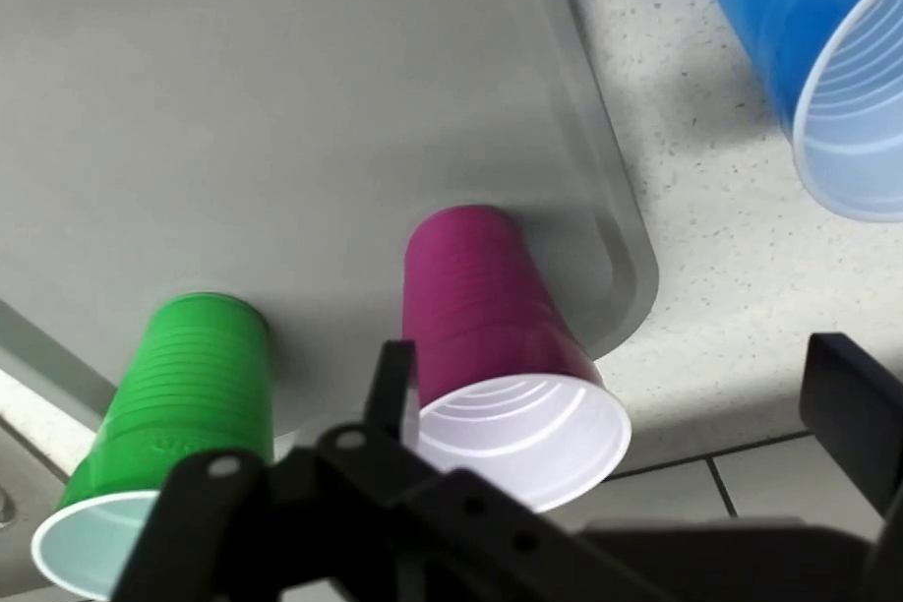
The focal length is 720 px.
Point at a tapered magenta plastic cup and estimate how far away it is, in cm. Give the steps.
Position in the image: (523, 419)
Endpoints: (409, 241), (563, 503)
Apparent span = √((563 − 409)² + (503 − 241)²) = 304 px
Physical span ≈ 13.4 cm
Depth = focal length × physical span ÷ apparent span = 720 × 13.4 ÷ 304 = 31.7 cm
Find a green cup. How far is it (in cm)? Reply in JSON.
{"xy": [191, 404], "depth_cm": 28.8}
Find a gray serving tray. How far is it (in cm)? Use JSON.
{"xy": [160, 117], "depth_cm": 28.4}
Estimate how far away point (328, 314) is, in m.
0.367
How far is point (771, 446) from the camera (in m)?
0.512
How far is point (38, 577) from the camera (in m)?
0.501
